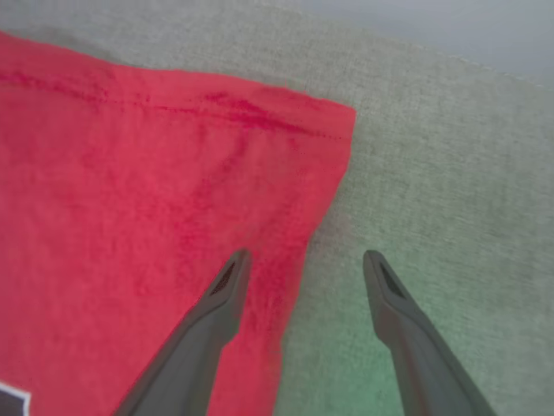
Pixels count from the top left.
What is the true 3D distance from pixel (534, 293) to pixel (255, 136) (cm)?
I get 13.4 cm.
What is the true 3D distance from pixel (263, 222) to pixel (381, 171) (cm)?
I get 5.6 cm.
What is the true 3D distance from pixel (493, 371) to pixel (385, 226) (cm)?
I get 7.1 cm.
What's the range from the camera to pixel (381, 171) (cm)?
About 12.3 cm.
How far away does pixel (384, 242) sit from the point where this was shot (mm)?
I'd say 116 mm.
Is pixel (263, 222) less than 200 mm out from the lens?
Yes
